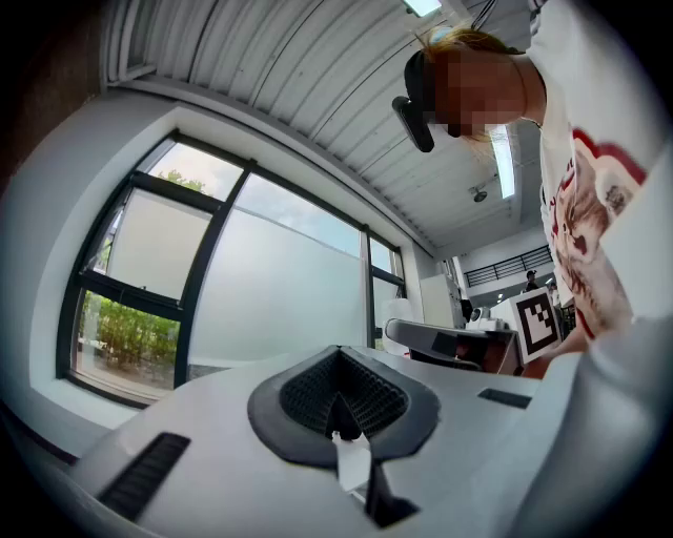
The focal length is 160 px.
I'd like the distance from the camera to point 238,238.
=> Roughly 118.0cm
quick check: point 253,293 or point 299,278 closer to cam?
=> Point 253,293
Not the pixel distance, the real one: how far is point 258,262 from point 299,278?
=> Roughly 39.7cm
